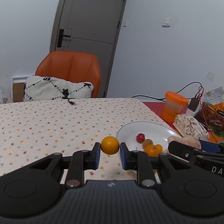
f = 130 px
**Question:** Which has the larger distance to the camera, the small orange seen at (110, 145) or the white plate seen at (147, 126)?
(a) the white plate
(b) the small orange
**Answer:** (a)

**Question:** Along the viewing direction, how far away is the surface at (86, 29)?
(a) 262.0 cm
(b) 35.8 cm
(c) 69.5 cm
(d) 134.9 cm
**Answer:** (d)

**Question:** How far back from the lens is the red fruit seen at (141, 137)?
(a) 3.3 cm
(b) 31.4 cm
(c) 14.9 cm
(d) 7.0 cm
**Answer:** (b)

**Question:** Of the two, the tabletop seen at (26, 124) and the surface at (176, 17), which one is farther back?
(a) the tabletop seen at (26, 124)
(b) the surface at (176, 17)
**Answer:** (b)

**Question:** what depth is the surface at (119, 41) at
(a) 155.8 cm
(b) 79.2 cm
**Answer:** (a)

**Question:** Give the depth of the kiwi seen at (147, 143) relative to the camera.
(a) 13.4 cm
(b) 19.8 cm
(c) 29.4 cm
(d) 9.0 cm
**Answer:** (c)

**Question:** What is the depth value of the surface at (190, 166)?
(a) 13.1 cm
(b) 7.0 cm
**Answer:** (b)

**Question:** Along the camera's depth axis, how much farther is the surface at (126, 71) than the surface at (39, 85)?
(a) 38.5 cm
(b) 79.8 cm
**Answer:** (b)

